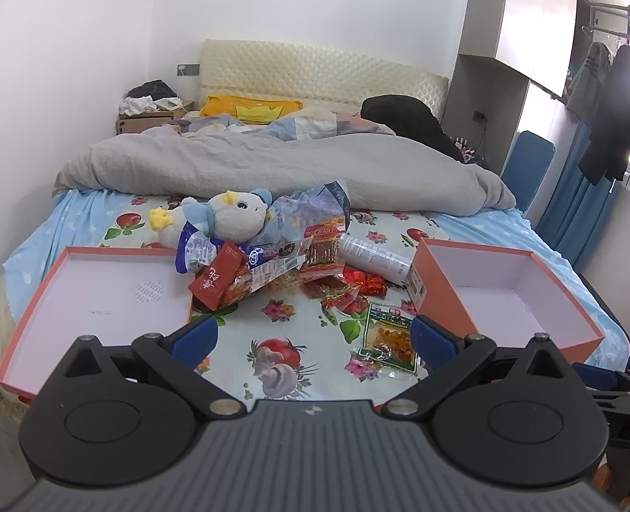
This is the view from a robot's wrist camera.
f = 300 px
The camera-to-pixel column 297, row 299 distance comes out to 0.549m.
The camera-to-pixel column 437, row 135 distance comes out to 1.305m.
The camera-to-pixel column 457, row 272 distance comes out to 0.621m.
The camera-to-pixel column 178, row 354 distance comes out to 0.096m.
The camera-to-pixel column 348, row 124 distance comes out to 1.169m.
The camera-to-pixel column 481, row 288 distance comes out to 0.647m.
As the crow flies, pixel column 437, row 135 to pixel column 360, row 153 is 0.559m.
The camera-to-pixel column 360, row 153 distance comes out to 1.036m.
